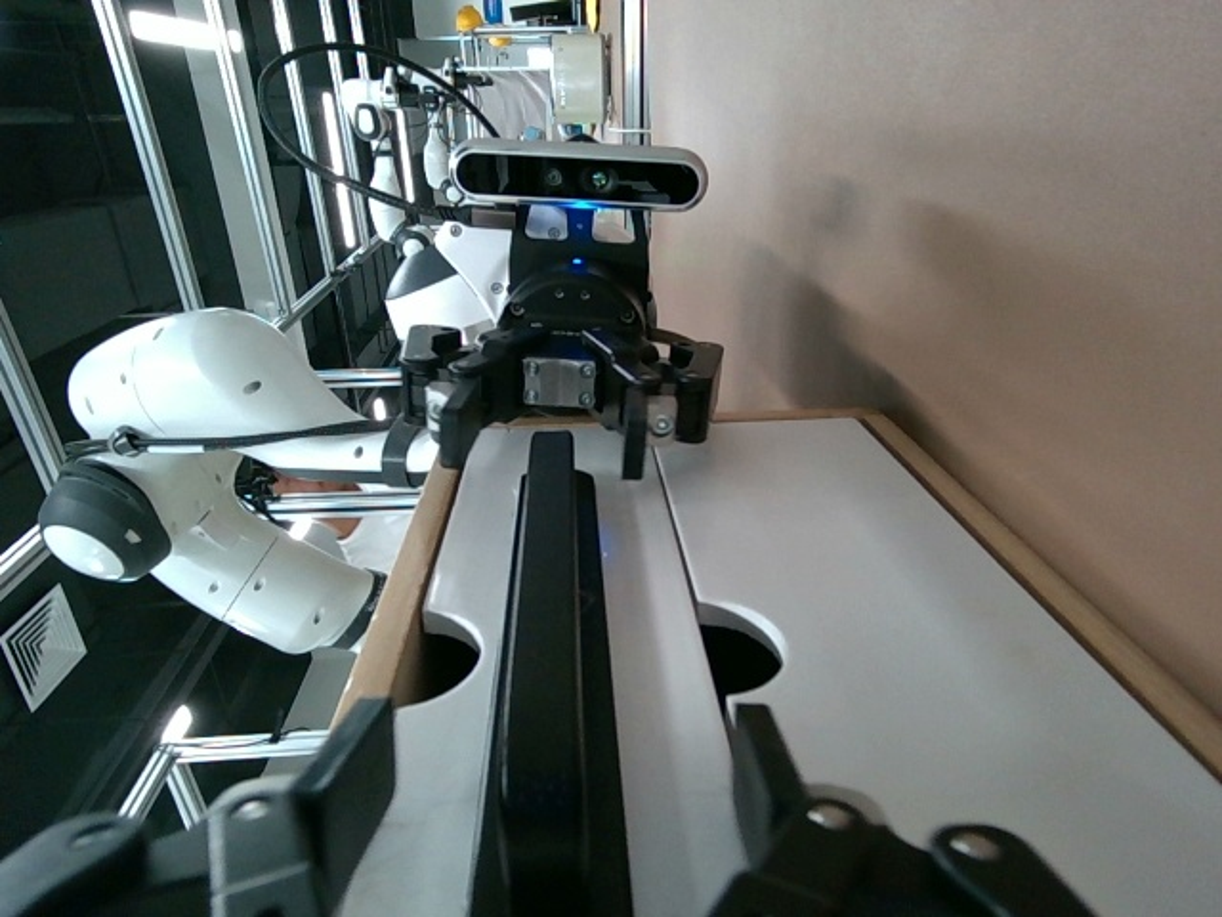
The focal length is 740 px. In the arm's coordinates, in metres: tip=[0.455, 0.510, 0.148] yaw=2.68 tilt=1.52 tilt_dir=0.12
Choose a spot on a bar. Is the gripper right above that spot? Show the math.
Bar: at (550, 650)
Spot straight below the gripper: (638, 725)
Gap right in the picture ≈ -0.008 m
Gap up in the picture ≈ 0.018 m
Picture right, in the arm's axes = (cos(yaw), sin(yaw)) = (cos(2.68), sin(2.68)) = (-0.895, 0.445)
Picture up, in the arm's axes = (-sin(yaw), cos(yaw)) = (-0.445, -0.895)
Move = gap right × picture right + gap up × picture up = -0.008 × (-0.895, 0.445) + 0.018 × (-0.445, -0.895) = (-0.001, -0.020) m
New position = tip + move = (0.455, 0.510) + (-0.001, -0.020) = (0.454, 0.490) m
Distance to move = √((-0.001)² + (-0.020)²) = 0.02002 m
Lined up (within 0.02 m)? 0.02002 ≥ 0.02, so no
